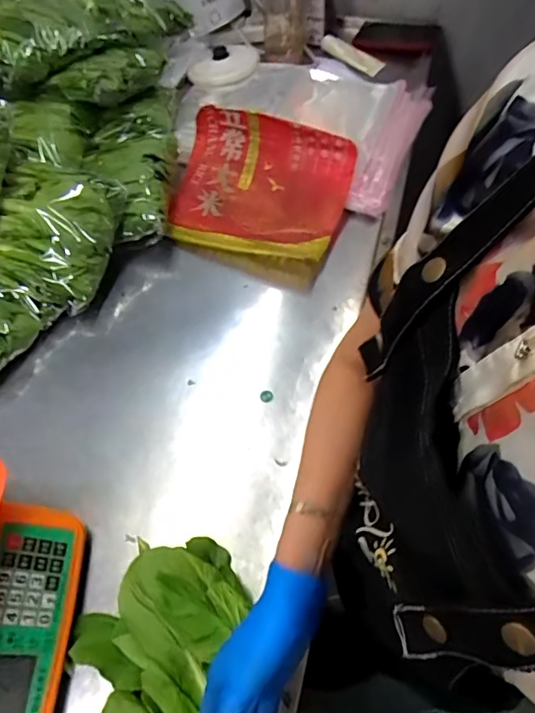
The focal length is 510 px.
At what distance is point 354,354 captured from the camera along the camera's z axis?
18.69 inches

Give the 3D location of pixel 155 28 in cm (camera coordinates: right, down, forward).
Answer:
(-22.3, -65.2, 100.9)

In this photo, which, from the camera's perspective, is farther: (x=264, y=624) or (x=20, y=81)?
(x=20, y=81)

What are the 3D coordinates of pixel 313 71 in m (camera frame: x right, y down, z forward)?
(0.087, -0.534, 0.951)

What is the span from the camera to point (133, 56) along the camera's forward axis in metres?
0.907

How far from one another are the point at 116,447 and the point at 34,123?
22.45 inches

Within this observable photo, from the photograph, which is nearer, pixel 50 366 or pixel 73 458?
pixel 73 458

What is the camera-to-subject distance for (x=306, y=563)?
405 mm

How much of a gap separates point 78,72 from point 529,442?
35.97 inches

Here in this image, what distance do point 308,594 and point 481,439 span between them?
20.7cm

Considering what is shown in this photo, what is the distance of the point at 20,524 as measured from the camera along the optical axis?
0.522m

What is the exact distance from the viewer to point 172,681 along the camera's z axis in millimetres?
464

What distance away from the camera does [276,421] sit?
2.099 feet

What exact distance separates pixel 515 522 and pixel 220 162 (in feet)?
2.592

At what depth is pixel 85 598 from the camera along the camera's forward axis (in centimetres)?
55.0

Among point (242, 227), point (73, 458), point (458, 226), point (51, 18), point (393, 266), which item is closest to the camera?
point (458, 226)

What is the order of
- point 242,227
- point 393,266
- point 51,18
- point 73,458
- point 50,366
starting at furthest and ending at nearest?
point 51,18, point 242,227, point 50,366, point 73,458, point 393,266

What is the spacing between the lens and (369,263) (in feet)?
2.454

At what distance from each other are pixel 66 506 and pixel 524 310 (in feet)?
1.769

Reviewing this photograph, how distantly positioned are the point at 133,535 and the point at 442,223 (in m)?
0.479

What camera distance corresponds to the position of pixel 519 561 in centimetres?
22.4

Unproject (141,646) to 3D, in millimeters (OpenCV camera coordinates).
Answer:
(-120, 277, 486)
